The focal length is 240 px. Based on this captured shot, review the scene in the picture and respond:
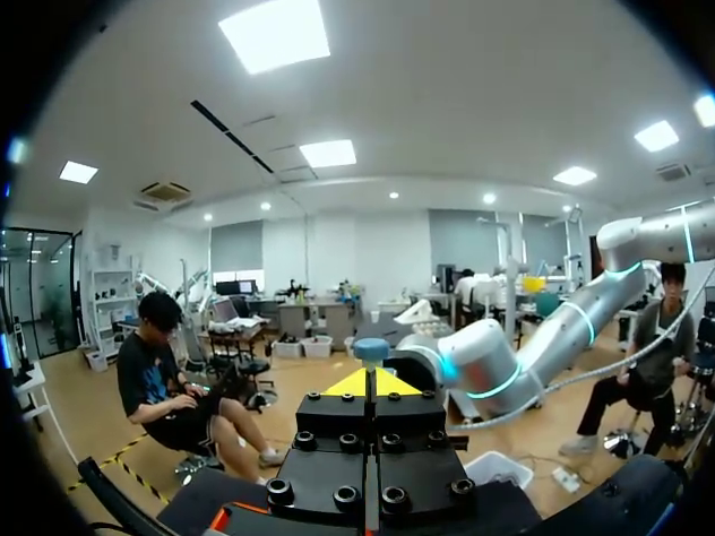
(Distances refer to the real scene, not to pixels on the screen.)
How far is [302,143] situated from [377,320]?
6.661 ft

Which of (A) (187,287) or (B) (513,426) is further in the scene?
(A) (187,287)

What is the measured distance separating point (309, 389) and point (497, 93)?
334.0 centimetres

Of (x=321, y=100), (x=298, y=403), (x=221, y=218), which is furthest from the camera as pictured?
(x=221, y=218)

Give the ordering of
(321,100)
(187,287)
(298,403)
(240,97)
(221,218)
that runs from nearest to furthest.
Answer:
(240,97) < (321,100) < (298,403) < (187,287) < (221,218)

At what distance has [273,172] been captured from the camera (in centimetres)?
303.2

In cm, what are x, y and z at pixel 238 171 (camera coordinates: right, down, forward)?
(-161.4, -131.8, 277.2)

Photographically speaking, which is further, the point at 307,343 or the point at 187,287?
the point at 307,343

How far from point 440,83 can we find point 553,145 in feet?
5.586

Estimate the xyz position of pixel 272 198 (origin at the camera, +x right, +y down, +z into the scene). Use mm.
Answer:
(-1452, -1190, 3790)

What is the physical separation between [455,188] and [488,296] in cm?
189.7

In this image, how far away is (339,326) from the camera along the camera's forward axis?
3.453 m

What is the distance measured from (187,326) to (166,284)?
9.327 feet

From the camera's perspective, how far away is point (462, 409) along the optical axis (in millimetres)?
1515

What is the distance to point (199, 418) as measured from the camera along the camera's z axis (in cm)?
75.2

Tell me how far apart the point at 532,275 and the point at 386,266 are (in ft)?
11.635

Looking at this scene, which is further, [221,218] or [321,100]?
[221,218]

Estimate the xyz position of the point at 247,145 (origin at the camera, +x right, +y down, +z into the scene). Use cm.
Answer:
(-121.2, -135.1, 218.3)

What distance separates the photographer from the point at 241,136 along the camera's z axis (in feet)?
6.515

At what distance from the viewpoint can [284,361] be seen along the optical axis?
308.8 centimetres

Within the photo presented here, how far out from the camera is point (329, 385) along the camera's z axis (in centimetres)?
237.6

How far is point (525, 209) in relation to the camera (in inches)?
174.12

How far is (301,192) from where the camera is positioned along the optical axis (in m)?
3.670
